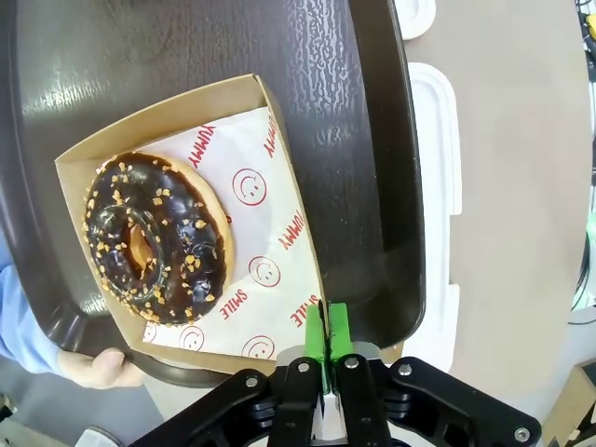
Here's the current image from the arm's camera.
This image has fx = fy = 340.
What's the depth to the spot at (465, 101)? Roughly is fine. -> 0.35 meters
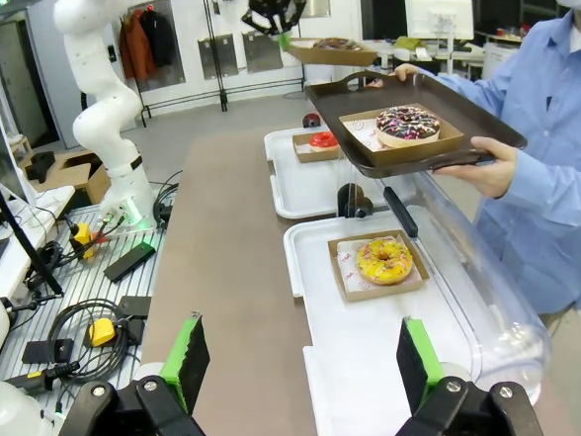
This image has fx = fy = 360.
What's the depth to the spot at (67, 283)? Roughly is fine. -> 0.87 meters
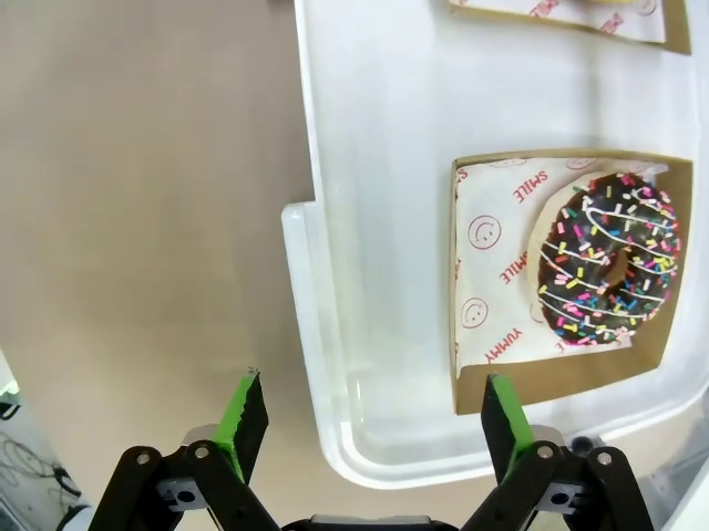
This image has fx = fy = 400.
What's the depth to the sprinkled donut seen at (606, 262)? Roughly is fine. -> 0.17 meters
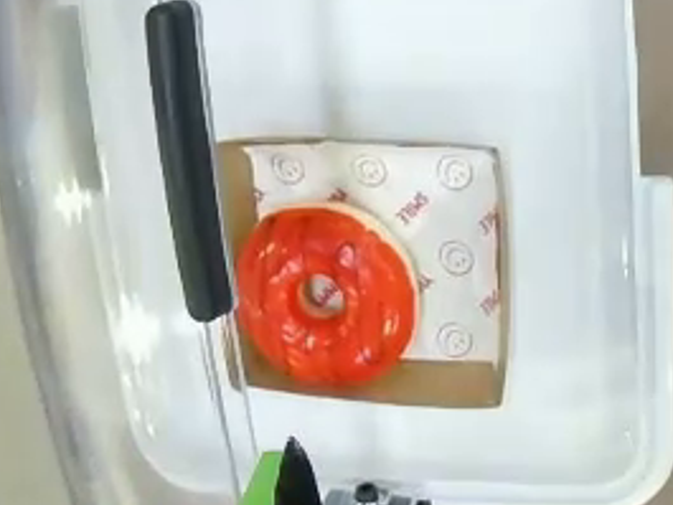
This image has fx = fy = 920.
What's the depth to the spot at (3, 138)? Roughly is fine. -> 0.33 meters
